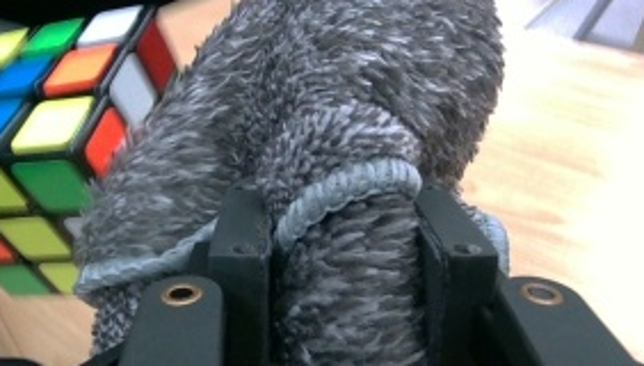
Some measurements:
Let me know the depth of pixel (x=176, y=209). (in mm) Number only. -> 95
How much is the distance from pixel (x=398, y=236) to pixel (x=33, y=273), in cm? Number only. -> 10.1
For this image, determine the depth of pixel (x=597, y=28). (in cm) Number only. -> 160.5
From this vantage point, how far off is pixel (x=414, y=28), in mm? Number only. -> 95
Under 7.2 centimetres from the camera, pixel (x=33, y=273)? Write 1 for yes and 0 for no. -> 0
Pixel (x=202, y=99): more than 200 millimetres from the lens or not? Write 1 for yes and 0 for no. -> 0
